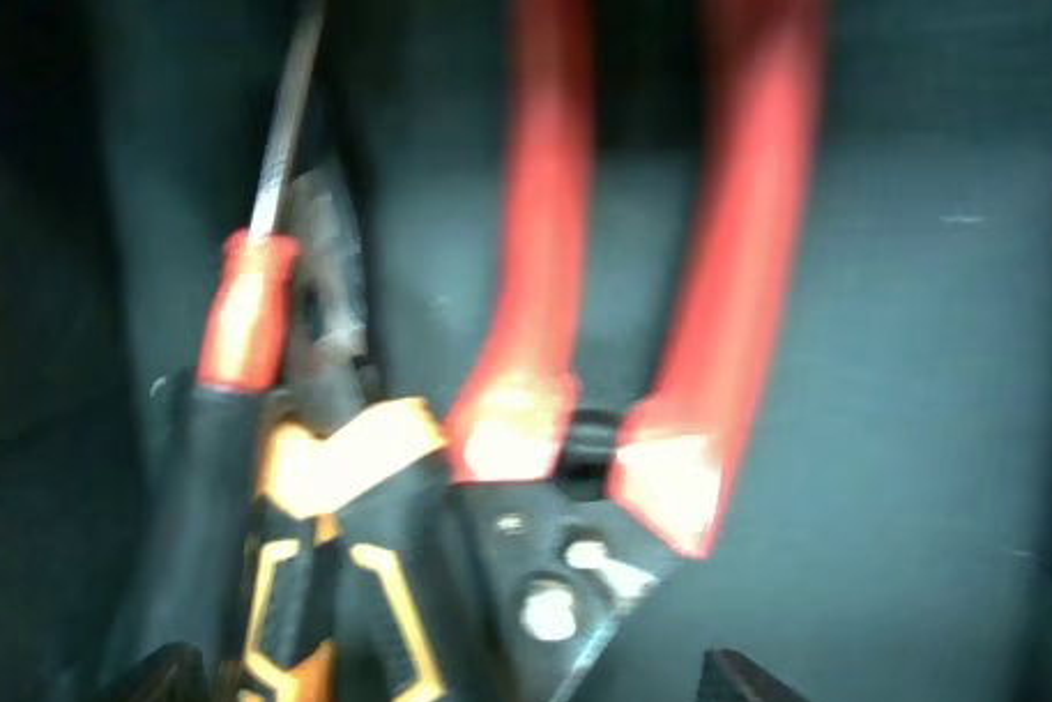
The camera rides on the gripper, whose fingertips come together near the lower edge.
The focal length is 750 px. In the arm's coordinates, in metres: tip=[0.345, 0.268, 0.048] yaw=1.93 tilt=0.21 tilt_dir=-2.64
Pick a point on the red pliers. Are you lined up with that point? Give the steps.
Red pliers: pixel (576, 553)
Spot straight below the gripper: (459, 570)
Gap right in the picture ≈ 0.021 m
Gap up in the picture ≈ 0.000 m
Picture right, in the arm's axes = (cos(yaw), sin(yaw)) = (cos(1.93), sin(1.93)) = (-0.352, 0.936)
Picture up, in the arm's axes = (-sin(yaw), cos(yaw)) = (-0.936, -0.352)
Move = gap right * picture right + gap up * picture up = 0.021 * (-0.352, 0.936) + 0.000 * (-0.936, -0.352) = (-0.007, 0.020) m
Target = tip + move = (0.345, 0.268) + (-0.007, 0.020) = (0.338, 0.288) m
Distance to move = sqrt((-0.007)^2 + 0.020^2) = 0.021 m
Lined up (within 0.02 m)? 0.021 >= 0.02, so no
